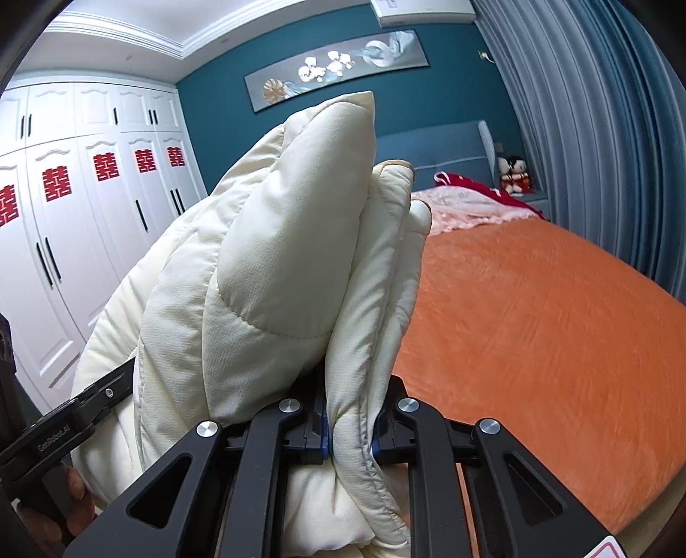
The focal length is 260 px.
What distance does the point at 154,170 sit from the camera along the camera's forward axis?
144.1 cm

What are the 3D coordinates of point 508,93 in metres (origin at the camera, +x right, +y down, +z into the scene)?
(1.363, -1.615, 1.442)

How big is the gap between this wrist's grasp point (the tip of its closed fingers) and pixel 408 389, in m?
0.438

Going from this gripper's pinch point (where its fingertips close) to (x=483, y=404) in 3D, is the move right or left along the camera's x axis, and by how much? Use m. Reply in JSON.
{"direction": "right", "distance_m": 0.255}

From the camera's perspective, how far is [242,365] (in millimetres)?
70

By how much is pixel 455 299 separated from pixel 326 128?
757 millimetres

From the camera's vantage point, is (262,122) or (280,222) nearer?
(280,222)

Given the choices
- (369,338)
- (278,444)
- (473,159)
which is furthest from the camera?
(473,159)

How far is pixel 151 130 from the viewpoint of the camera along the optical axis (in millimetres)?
1365

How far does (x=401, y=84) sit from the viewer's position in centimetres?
158.4

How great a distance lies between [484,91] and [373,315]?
2.423 metres

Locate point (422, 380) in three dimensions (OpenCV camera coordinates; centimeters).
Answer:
(16.4, 19.1, 52.0)

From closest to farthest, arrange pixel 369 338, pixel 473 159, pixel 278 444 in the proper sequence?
pixel 278 444, pixel 369 338, pixel 473 159

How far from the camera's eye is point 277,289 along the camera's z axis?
71 millimetres

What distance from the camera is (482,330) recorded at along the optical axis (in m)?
0.590

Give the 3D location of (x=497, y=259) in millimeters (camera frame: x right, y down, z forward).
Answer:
(580, -109, 886)

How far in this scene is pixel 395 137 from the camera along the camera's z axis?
1.674m

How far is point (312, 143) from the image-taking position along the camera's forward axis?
7.4cm

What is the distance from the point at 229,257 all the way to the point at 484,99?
7.900 feet

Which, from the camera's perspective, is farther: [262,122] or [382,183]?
[262,122]

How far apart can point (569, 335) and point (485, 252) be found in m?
0.589

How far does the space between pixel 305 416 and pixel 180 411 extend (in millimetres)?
43

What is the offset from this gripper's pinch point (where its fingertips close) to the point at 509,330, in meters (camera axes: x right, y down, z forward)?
(0.400, 0.063, 0.422)

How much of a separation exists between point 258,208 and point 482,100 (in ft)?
7.820

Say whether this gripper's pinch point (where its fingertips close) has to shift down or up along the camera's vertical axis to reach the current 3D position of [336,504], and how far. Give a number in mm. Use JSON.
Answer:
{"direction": "down", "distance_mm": 30}

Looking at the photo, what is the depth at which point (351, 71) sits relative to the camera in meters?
1.573

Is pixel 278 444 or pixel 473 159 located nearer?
pixel 278 444
